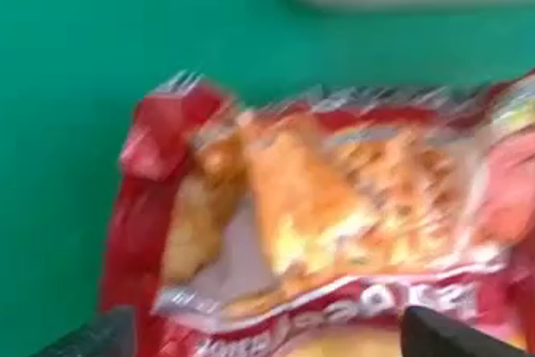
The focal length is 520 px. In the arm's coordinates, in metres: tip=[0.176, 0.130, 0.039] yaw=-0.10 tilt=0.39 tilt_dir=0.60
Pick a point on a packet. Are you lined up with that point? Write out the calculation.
Packet: pixel (324, 209)
Where the gripper would land: (272, 327)
Offset right in the image ≈ 0.011 m
Offset up in the image ≈ 0.025 m
Image right, in the arm's axes = (cos(yaw), sin(yaw)) = (cos(-0.10), sin(-0.10)) = (0.995, -0.100)
Image up, in the arm's axes = (-sin(yaw), cos(yaw)) = (0.100, 0.995)
Move = offset right × image right + offset up × image up = 0.011 × (0.995, -0.100) + 0.025 × (0.100, 0.995) = (0.013, 0.024) m
Goal = tip + move = (0.176, 0.130) + (0.013, 0.024) = (0.189, 0.154) m
Distance to move = √(0.013² + 0.024²) = 0.027 m
Lined up (within 0.02 m)? 0.027 ≥ 0.02, so no
